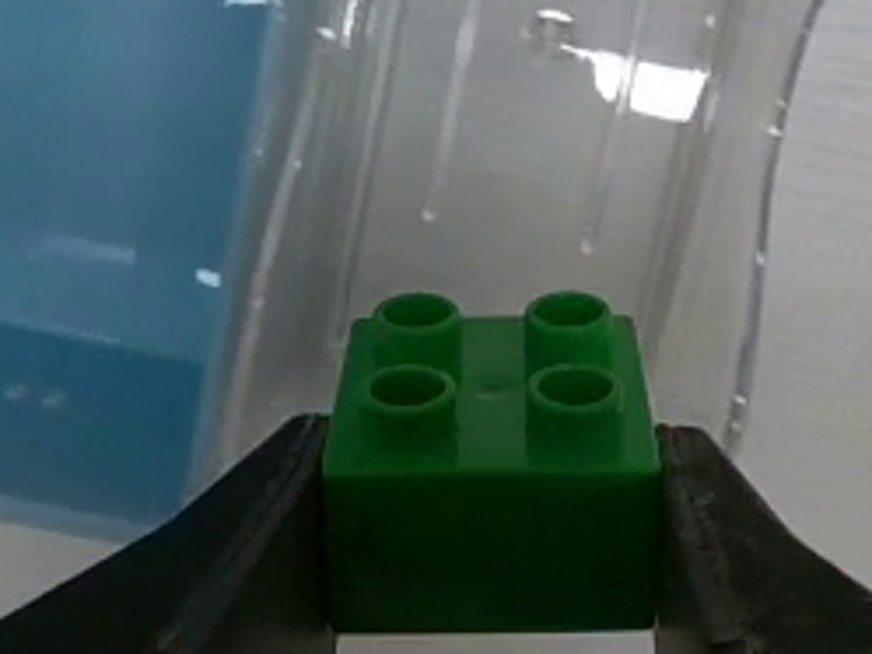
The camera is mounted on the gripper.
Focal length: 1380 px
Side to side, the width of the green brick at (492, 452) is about 3.0 cm.
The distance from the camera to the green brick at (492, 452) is 12.7 cm.
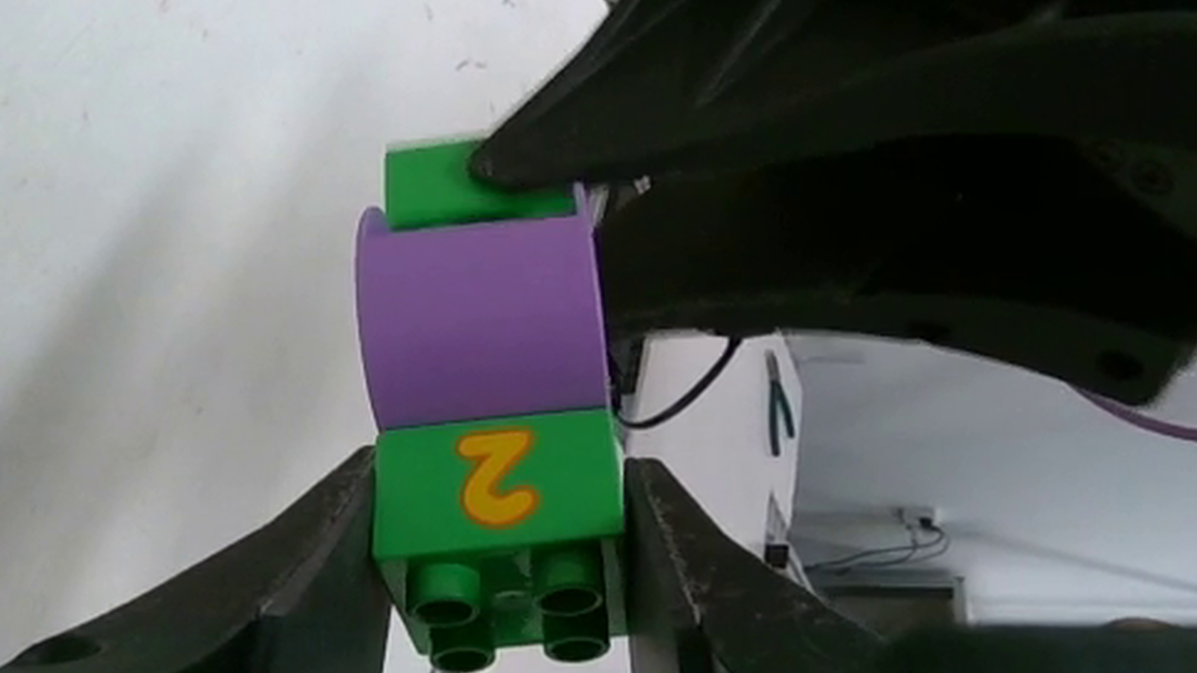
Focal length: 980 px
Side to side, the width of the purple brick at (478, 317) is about 3.1 cm.
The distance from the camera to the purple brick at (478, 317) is 12.6 cm.
